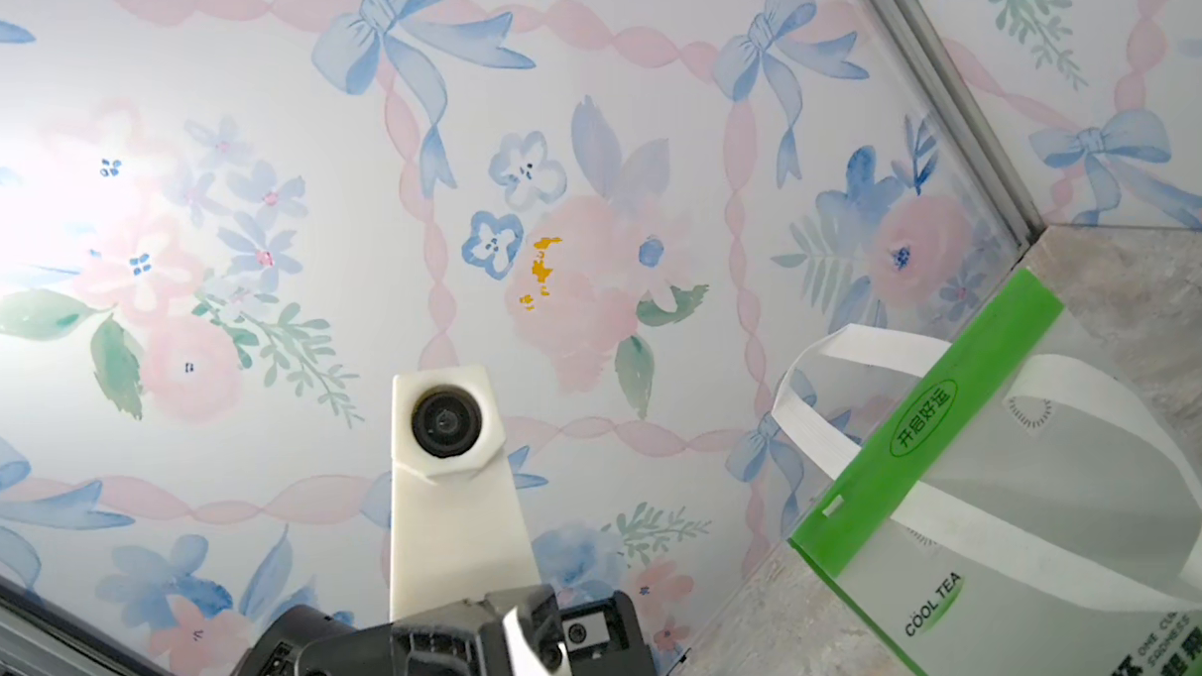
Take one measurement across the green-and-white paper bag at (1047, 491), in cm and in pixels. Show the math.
Actual span ~ 17.7 cm
Endpoints: (889, 645), (1142, 400)
Span in the image = sqrt((1142 - 889)**2 + (645 - 400)**2) = 352 px
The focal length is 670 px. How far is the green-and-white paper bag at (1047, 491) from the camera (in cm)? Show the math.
Distance from the camera = focal length * actual span / span in the image = 670 * 17.7 / 352 = 33.7 cm
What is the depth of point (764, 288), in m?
0.756
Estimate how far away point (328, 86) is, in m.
0.582
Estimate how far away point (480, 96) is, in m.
0.621
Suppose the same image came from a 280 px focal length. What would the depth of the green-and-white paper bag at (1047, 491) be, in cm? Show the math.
Distance from the camera = focal length * actual span / span in the image = 280 * 17.7 / 352 = 14.1 cm
